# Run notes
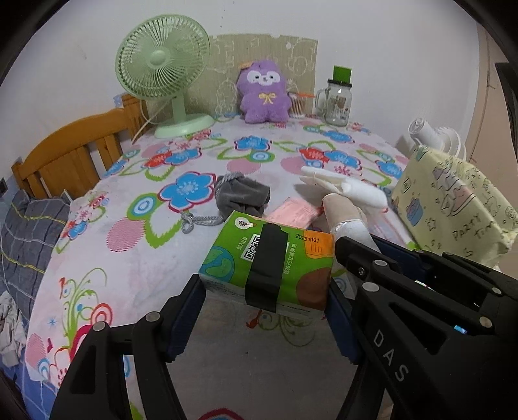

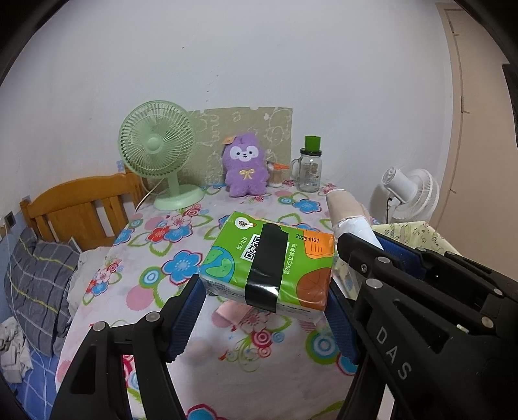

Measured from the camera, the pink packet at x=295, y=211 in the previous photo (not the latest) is 209 millimeters away.
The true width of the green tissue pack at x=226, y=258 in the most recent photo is 70 millimeters.
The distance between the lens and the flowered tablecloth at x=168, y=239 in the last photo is 431 millimeters.
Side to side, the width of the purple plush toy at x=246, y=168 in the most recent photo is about 130 millimeters.
